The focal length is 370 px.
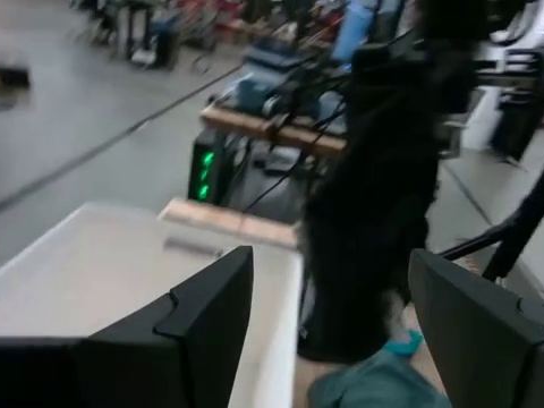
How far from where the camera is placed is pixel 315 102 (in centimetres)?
181.1

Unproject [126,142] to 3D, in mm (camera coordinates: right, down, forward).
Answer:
(-1251, -533, 3268)

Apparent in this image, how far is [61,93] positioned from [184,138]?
1448 mm

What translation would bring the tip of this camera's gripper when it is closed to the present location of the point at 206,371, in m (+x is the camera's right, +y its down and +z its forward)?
(-0.031, 0.012, -0.038)

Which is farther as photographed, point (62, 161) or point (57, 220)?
point (62, 161)

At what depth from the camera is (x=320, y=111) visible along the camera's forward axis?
72.61 inches

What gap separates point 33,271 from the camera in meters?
0.42

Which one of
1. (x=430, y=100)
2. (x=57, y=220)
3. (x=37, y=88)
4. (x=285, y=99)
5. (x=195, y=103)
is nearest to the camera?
(x=430, y=100)

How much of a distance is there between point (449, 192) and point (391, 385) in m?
3.84

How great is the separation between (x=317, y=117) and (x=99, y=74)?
12.857ft

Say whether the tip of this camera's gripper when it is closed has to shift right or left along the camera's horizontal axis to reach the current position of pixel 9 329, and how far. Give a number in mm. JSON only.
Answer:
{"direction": "left", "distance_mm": 291}

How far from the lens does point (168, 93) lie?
4.68 meters

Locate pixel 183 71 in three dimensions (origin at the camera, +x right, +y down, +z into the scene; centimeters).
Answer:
(-127.0, -190.1, 539.4)

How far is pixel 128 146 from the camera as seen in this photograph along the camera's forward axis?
3.21 m

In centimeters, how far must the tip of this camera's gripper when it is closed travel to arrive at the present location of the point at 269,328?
48.0

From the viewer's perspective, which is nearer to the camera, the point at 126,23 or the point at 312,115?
the point at 312,115

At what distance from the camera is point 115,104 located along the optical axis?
13.126 feet

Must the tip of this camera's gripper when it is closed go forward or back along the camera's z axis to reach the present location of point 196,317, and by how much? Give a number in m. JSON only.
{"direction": "back", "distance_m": 0.042}

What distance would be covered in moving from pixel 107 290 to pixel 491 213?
151.46 inches

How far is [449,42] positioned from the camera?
362 mm

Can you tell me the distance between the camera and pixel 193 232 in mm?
513

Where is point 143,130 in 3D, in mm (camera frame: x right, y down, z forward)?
(-1208, -690, 3567)

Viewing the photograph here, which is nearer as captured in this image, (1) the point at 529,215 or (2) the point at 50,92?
(1) the point at 529,215

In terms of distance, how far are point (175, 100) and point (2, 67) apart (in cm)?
164.2

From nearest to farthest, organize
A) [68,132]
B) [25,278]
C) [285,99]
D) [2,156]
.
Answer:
[25,278] < [285,99] < [2,156] < [68,132]

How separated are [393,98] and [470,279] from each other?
30.2cm

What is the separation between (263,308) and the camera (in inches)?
21.53
